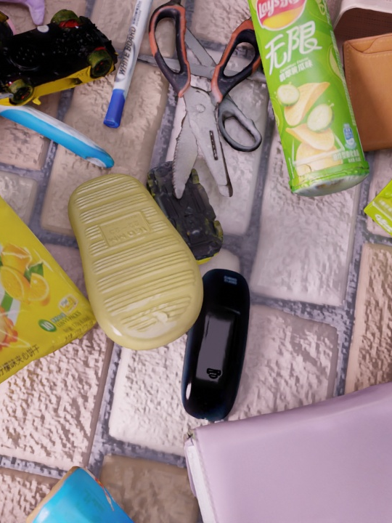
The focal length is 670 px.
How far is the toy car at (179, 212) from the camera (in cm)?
60.9
